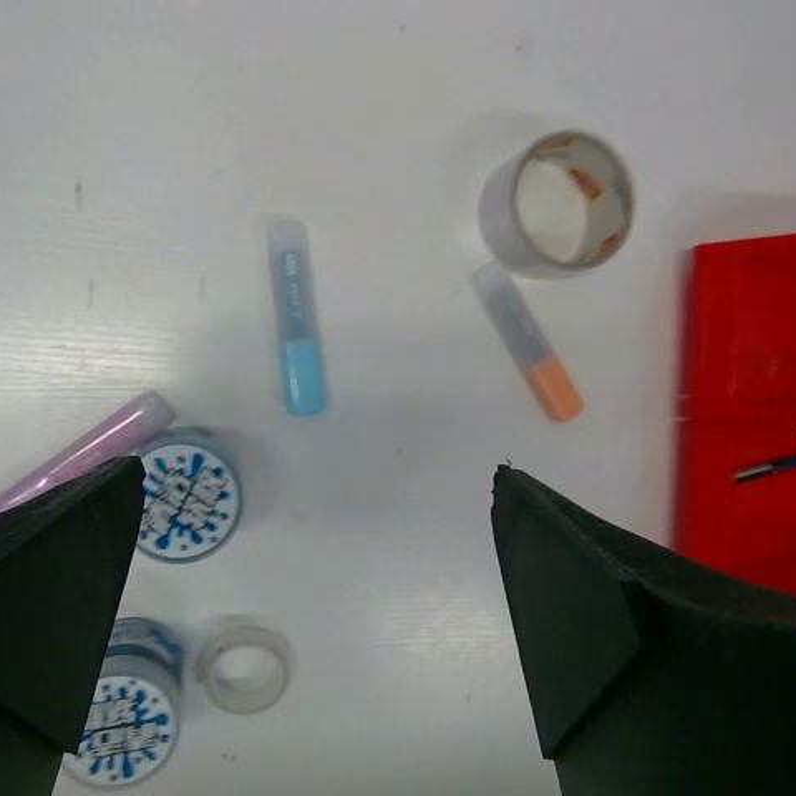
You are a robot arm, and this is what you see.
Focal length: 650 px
Input: What gripper opening do I need for the blue pen @ (x=286, y=236), in centimeters?
Output: roughly 2.5 centimeters
Input: how long the blue pen @ (x=286, y=236) is, in centimeters?
Output: roughly 12.0 centimeters
Input: Checking: how far is the orange marker @ (x=508, y=310) from the blue pen @ (x=286, y=236), in centimeters?
Output: roughly 15.0 centimeters
